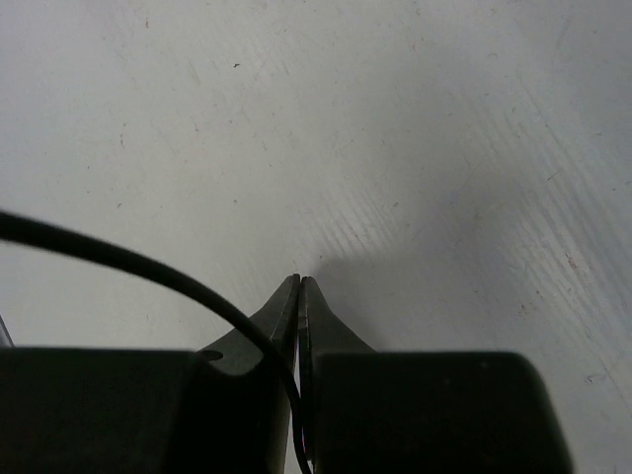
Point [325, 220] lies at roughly 15.8 cm from the camera.
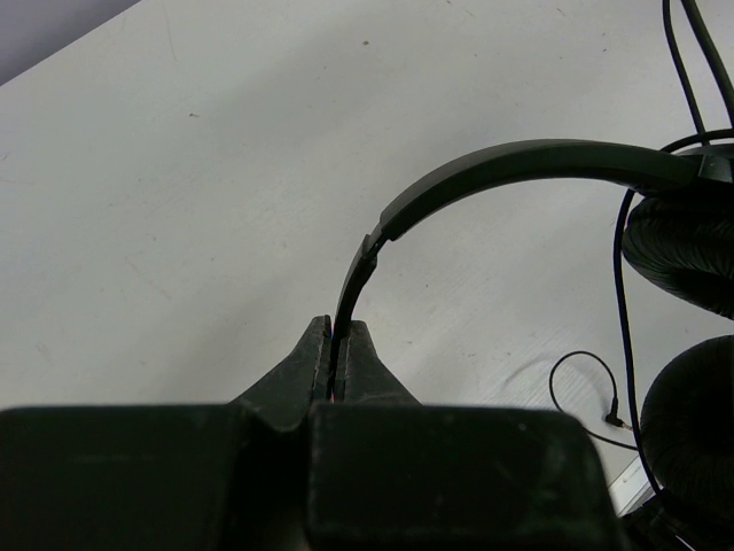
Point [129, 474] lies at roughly 3.2 cm from the camera.
